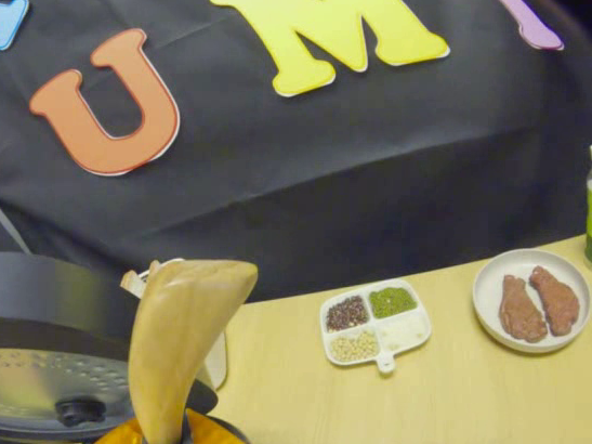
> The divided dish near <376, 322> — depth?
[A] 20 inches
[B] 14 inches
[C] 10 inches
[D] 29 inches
A
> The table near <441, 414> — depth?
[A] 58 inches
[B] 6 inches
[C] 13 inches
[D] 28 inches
C
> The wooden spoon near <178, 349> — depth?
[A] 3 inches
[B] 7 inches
A
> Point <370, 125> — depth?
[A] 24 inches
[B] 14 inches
A
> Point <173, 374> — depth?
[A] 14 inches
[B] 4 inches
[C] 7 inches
B
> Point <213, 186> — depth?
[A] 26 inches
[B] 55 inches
A
